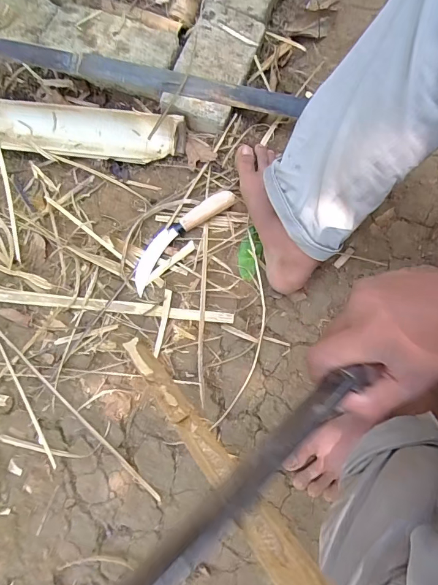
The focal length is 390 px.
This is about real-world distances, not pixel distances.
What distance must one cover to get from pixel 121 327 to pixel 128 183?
229 mm

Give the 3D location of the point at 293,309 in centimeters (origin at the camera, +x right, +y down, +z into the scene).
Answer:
(11.5, 2.4, 59.7)

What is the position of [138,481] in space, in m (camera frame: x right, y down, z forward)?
(-0.111, 0.259, 0.568)

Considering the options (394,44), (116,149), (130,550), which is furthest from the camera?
(116,149)

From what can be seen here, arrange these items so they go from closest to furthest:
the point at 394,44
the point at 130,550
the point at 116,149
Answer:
the point at 394,44
the point at 130,550
the point at 116,149

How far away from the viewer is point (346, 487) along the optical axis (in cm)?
39.5

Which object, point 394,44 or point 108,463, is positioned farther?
point 108,463

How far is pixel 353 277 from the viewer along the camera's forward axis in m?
0.603

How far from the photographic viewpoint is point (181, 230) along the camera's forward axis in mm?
595

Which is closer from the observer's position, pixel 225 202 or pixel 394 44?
pixel 394 44

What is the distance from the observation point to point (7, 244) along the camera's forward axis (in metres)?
0.628

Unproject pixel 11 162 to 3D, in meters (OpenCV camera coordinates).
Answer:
(-0.350, -0.222, 0.654)

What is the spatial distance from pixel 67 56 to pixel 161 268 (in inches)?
13.93

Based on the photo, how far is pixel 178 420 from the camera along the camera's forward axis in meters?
0.326

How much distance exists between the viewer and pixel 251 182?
0.583 m

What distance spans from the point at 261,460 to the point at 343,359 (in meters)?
0.080

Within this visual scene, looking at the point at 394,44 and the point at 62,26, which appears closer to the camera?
the point at 394,44

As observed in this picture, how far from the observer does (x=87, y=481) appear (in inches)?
22.71

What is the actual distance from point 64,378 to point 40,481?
5.68 inches

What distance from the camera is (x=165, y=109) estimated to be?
1.921 ft

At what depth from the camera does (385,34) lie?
37.1 cm

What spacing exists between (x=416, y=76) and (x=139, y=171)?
41.9 centimetres

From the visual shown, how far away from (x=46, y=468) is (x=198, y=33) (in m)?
0.706
